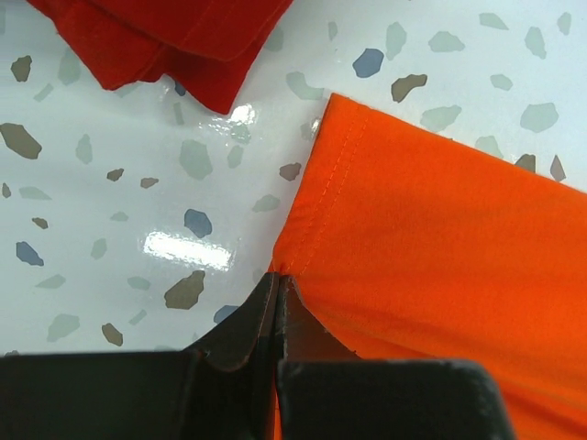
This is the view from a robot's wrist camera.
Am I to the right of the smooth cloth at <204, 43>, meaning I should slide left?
Yes.
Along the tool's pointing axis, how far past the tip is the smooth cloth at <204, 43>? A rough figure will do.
4 cm.
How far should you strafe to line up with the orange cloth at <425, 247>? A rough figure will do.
From here, 7 cm to the right.
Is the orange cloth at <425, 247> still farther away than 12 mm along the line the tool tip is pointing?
Yes.
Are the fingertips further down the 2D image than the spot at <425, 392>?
No.
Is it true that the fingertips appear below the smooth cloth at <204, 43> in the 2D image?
Yes.
